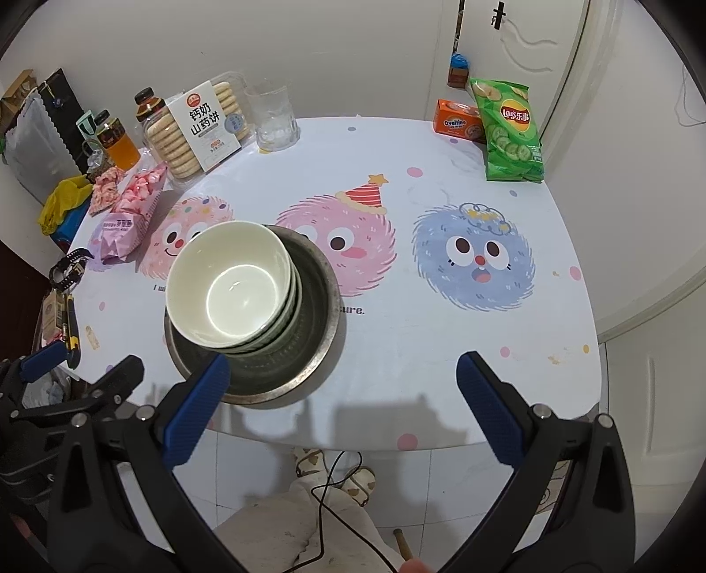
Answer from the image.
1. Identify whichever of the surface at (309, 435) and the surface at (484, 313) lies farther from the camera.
the surface at (484, 313)
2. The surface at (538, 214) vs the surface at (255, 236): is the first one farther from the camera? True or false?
true
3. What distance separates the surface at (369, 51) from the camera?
roughly 73.7 cm
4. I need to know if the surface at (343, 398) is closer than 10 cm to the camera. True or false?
false
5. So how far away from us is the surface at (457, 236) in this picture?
roughly 33.6 cm
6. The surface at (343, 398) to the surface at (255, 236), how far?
roughly 18.0 cm
